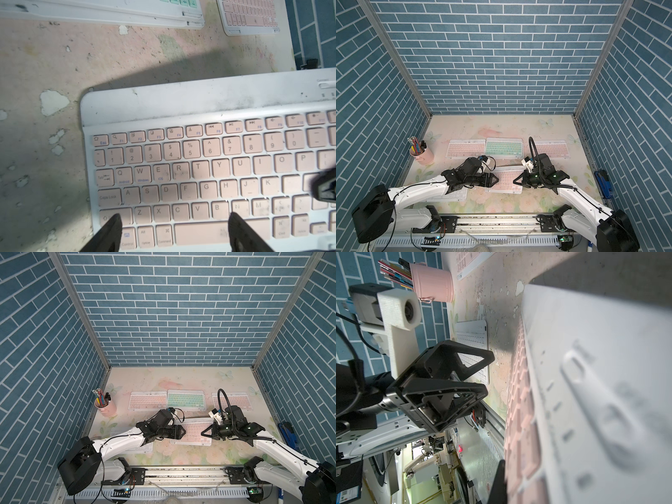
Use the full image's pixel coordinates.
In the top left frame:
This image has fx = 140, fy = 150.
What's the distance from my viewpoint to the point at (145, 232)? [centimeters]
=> That's 11.7 centimeters.
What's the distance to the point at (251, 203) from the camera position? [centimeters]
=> Roughly 11.3 centimeters.
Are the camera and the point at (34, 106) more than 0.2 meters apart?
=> No.
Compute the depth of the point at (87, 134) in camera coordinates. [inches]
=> It's about 5.0 inches away.
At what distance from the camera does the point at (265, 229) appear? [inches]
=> It's about 4.3 inches away.
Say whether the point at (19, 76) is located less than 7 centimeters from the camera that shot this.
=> No.
